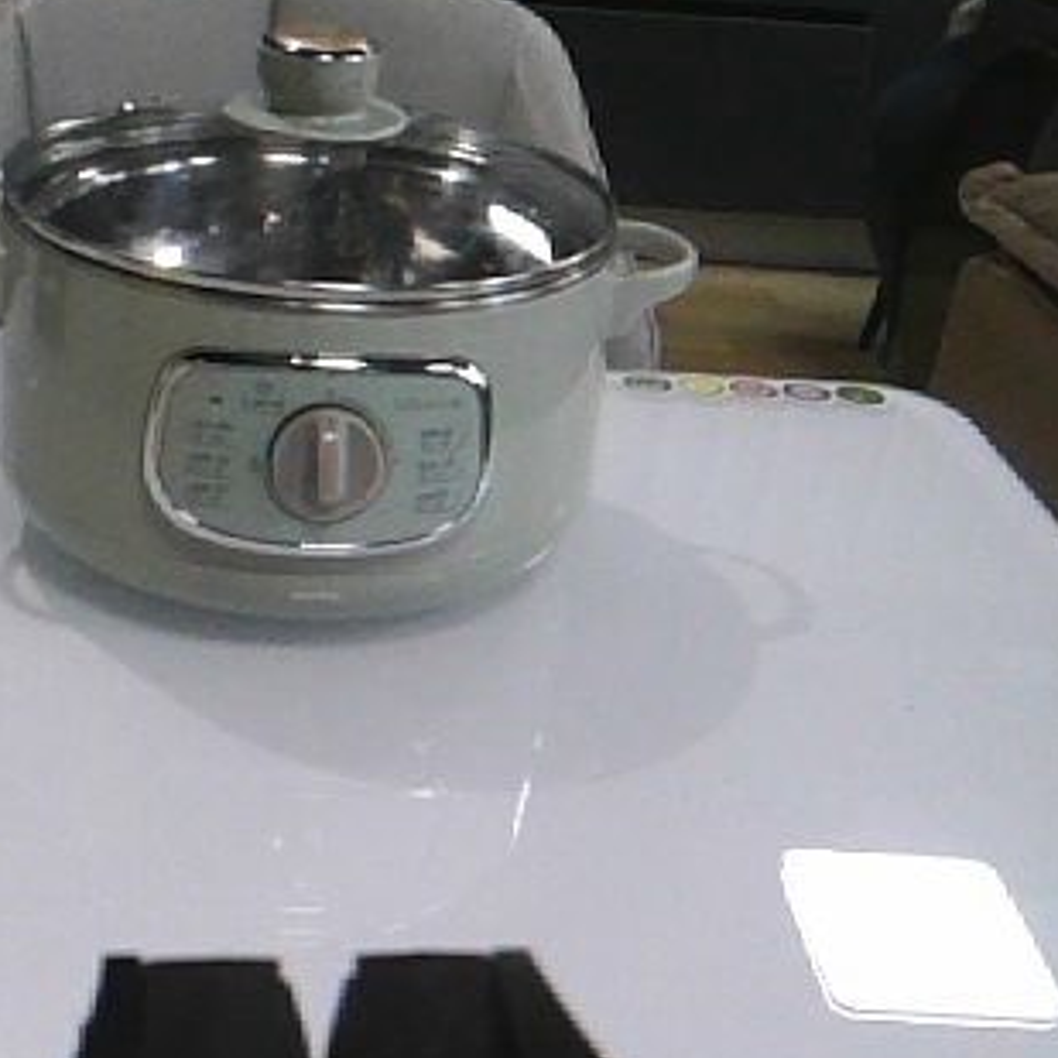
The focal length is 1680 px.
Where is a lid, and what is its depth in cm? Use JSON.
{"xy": [306, 193], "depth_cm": 61.3}
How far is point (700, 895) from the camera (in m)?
0.523
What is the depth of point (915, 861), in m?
0.549
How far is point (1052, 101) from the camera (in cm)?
198.7
